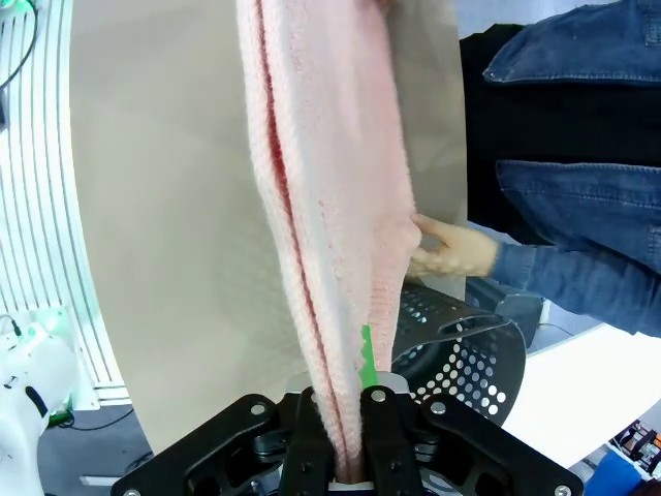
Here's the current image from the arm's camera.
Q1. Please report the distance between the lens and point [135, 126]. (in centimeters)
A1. That's 43.5cm.

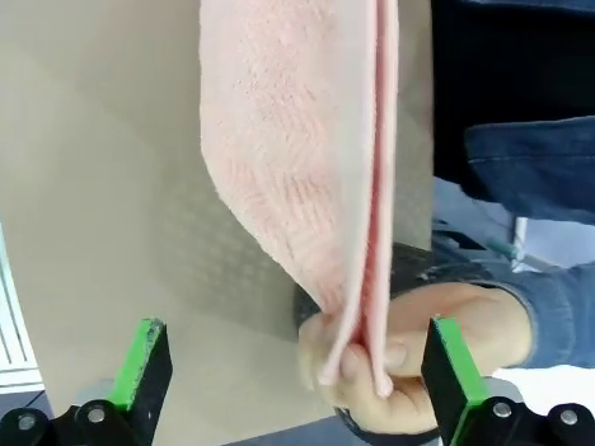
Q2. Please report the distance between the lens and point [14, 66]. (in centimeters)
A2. That's 43.4cm.

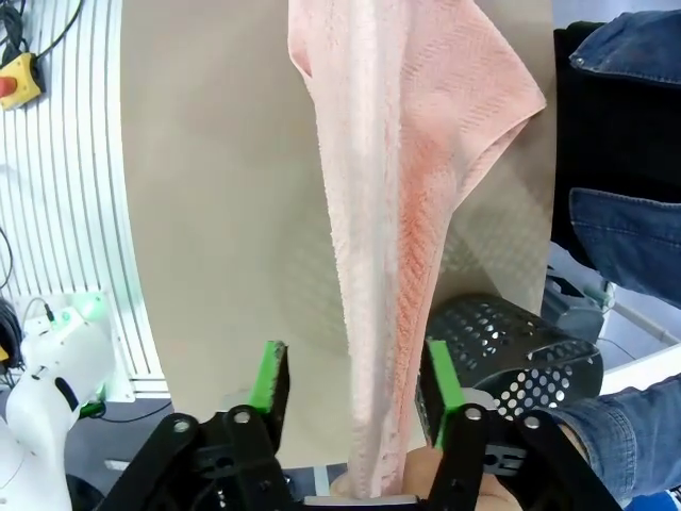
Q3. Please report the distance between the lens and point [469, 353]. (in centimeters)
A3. That's 39.5cm.

